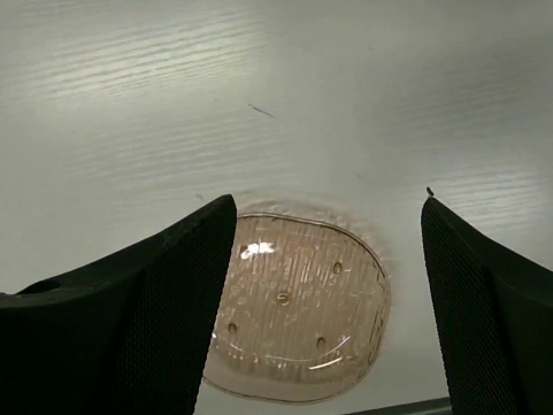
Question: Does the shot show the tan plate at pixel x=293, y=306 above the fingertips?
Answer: No

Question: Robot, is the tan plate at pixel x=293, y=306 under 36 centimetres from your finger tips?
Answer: Yes

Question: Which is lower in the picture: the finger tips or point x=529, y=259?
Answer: Point x=529, y=259

